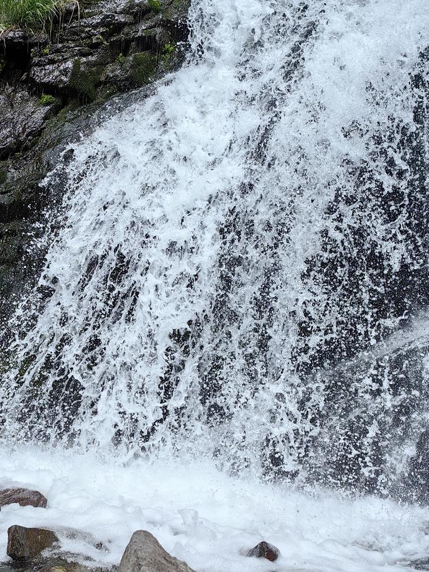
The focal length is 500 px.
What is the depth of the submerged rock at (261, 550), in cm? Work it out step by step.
Endpoints: (247, 550), (278, 558)
Physical size ≈ 24.9 cm
Size in the image = √((278 - 247)² + (558 - 550)²) = 32 px
Distance from the camera = focal length · physical size / size in the image = 500 · 24.9 / 32 = 389.1 cm
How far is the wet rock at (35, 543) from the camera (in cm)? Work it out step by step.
Endpoints: (7, 540), (58, 540)
Physical size ≈ 37.2 cm
Size in the image = 58 - 7 = 51 px
Distance from the camera = focal length · physical size / size in the image = 500 · 37.2 / 51 = 364.7 cm
